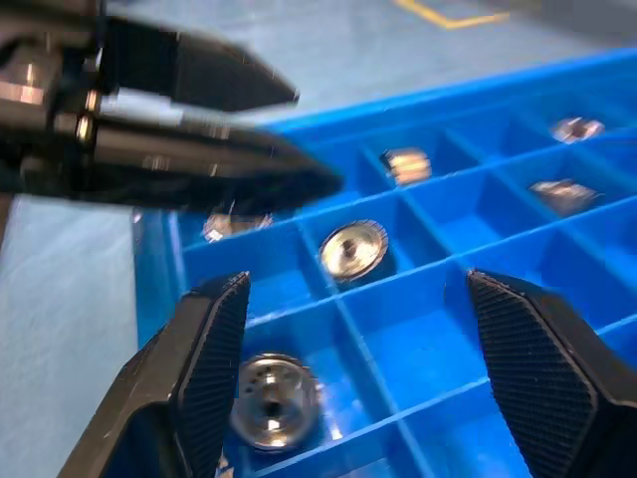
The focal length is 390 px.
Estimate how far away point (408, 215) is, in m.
0.202
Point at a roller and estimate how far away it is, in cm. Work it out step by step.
Position in the image: (267, 399)
Opposite edges: (269, 452), (287, 356)
Size in the image = sqrt((287 - 269)**2 + (452 - 356)**2) = 98 px
Actual size ~ 3.4 cm
Depth = focal length * actual size / size in the image = 390 * 3.4 / 98 = 13.5 cm
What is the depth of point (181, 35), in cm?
13.8
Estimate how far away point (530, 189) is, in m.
0.229
